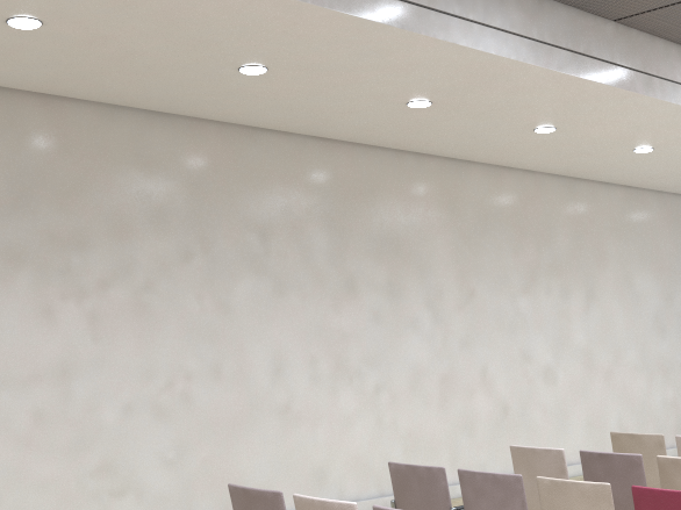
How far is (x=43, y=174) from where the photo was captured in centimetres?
762

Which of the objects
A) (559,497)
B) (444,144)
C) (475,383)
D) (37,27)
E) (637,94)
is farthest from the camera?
(475,383)

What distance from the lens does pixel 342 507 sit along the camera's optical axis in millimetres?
4709

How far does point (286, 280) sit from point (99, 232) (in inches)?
75.0

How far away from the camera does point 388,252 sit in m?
10.1

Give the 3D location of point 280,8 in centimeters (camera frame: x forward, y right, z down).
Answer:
(587, -34, -137)

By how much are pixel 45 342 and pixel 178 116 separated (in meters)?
2.19

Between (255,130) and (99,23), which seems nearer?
(99,23)

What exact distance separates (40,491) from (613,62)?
5324 mm

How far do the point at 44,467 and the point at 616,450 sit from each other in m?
4.32

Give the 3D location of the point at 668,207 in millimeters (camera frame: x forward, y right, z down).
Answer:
(13857, 4355, -623)

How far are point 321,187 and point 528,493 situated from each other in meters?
3.69

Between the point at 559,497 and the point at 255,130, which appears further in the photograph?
the point at 255,130

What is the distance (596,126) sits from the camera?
9.35 meters

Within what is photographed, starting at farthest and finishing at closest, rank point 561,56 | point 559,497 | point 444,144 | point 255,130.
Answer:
point 444,144
point 255,130
point 561,56
point 559,497

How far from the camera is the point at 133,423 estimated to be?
7957 millimetres

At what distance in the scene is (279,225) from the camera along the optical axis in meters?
9.15

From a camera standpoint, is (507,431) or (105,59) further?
(507,431)

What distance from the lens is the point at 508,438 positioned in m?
11.2

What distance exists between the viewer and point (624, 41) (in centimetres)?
806

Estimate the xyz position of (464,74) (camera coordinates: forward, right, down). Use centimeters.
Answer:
(744, 88, -127)

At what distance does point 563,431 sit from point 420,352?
8.56ft

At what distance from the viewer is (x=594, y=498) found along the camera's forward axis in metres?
5.18
